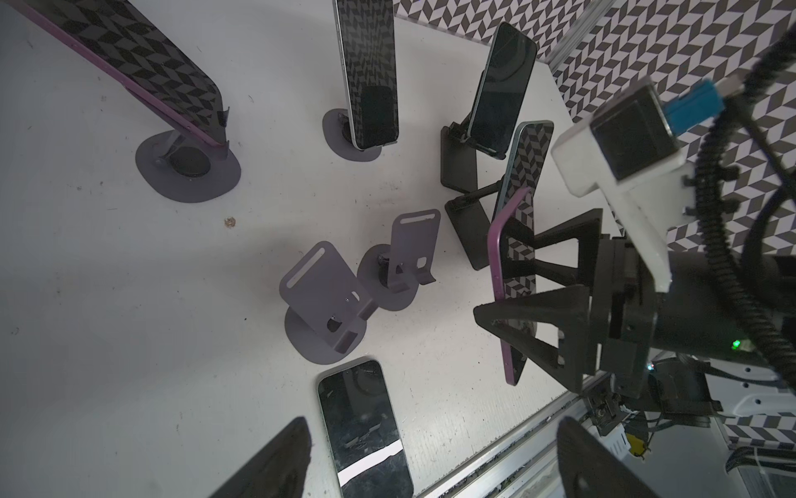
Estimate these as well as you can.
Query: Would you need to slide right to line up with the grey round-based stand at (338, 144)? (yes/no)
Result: No
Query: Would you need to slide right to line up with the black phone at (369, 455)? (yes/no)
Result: No
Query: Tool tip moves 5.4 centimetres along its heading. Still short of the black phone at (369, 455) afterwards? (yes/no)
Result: Yes
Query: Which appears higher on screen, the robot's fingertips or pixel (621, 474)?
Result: The robot's fingertips
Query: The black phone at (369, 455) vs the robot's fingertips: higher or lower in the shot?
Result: Lower
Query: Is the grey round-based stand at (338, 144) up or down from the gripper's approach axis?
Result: Up
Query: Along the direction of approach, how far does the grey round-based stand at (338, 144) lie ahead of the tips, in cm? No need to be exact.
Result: 36 centimetres
